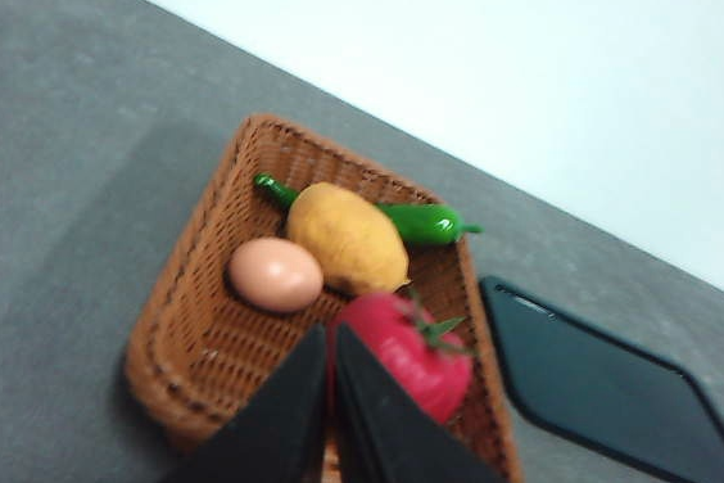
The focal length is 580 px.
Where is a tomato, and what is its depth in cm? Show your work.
Pixel: (417, 366)
Edges: (339, 313), (469, 383)
Apparent size = sqrt((469 - 339)^2 + (383 - 313)^2) = 148 px
Real size: about 7.6 cm
Distance from the camera = focal length * real size / apparent size = 580 * 7.6 / 148 = 29.8 cm
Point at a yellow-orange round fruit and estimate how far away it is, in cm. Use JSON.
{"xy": [345, 237], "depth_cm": 37.9}
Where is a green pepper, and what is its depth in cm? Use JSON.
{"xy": [424, 224], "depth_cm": 43.9}
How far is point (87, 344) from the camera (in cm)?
29.7
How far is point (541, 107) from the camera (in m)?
0.77
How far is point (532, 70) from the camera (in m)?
0.74
